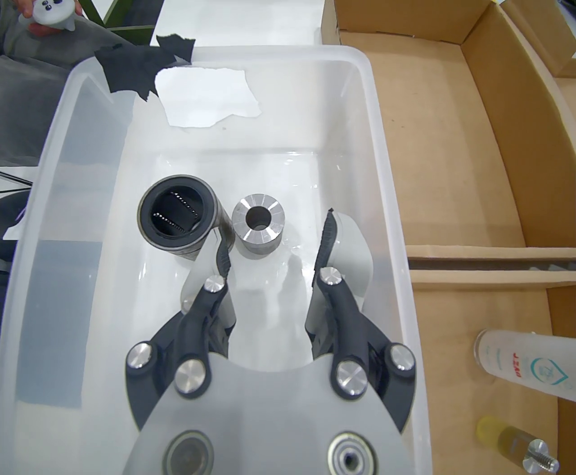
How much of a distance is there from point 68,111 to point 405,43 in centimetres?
38.1

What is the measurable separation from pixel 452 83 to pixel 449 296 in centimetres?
26.8

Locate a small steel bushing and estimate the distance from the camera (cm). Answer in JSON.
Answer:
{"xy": [259, 222], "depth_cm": 16.7}

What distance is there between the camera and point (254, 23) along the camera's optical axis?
284mm

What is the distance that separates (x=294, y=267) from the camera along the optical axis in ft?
0.653

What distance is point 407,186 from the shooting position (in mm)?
217

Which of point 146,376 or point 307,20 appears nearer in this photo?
point 146,376

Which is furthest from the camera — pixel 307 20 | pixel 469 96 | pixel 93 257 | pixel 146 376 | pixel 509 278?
pixel 307 20

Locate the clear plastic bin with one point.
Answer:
(381, 188)

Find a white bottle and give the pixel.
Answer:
(524,365)

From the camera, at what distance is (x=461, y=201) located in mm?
214

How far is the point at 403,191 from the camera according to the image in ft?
0.708

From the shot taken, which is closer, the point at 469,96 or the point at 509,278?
the point at 509,278

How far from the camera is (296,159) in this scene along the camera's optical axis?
0.226 m

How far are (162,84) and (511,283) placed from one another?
277 millimetres

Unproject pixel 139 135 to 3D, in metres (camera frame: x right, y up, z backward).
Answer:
(-0.137, 0.091, -0.202)

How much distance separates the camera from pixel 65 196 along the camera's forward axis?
0.410 ft

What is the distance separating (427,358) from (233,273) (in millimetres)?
185

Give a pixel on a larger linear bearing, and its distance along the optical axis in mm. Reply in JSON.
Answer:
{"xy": [177, 217], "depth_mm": 167}

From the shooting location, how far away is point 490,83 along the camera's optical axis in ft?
0.783

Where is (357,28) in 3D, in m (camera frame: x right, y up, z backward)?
(0.102, 0.270, -0.270)
